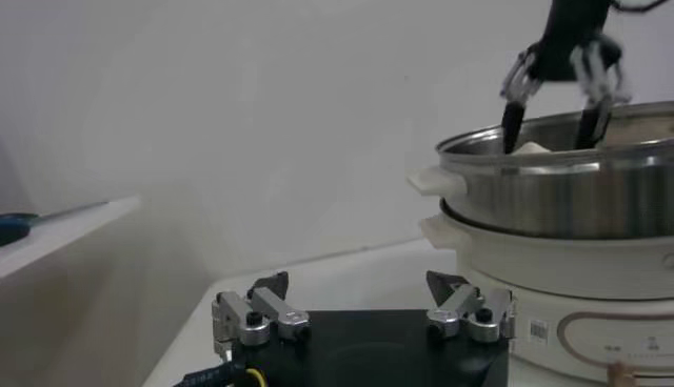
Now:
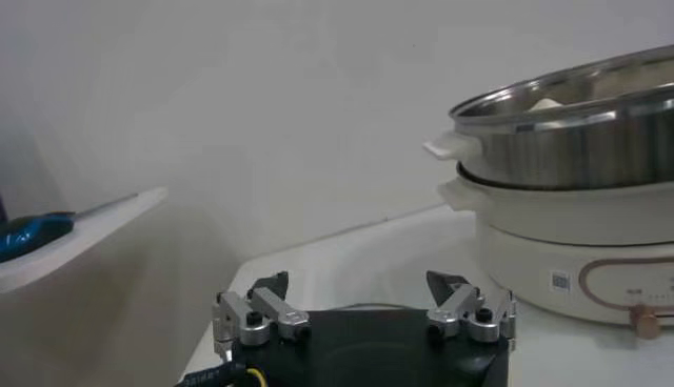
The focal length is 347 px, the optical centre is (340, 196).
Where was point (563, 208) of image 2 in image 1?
[545, 256]
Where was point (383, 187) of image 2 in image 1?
[366, 215]
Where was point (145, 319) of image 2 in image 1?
[104, 333]
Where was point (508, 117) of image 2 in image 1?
[493, 158]
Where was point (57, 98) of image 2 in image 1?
[38, 94]
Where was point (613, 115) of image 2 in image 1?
[597, 166]
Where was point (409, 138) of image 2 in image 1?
[396, 168]
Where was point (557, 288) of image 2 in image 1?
[535, 338]
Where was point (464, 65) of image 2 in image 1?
[455, 102]
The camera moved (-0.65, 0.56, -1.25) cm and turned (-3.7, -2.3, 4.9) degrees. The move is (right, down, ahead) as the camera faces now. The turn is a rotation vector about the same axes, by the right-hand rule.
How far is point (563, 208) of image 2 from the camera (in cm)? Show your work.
In image 1: (545, 256)
Lens distortion: small
Without the rotation = (545, 256) rotated by (3.7, 2.3, -4.9) degrees = (566, 216)
Disparity in y = 216 - 208 = 8 px, too small to triangulate
Estimated depth ≈ 30.2 cm
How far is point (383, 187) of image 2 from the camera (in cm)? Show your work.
In image 1: (366, 215)
Lens distortion: small
Without the rotation = (366, 215) rotated by (3.7, 2.3, -4.9) degrees = (381, 190)
Disparity in y = 190 - 187 = 3 px, too small to triangulate
Estimated depth ≈ 72.6 cm
